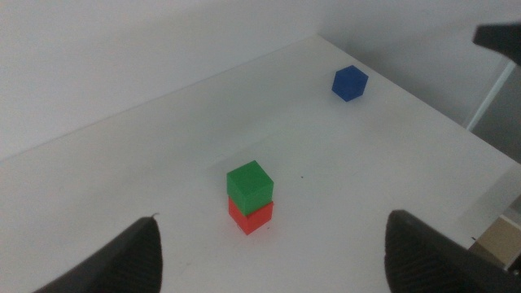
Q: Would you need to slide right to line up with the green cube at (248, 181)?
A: No.
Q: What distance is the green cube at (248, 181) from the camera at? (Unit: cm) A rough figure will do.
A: 52
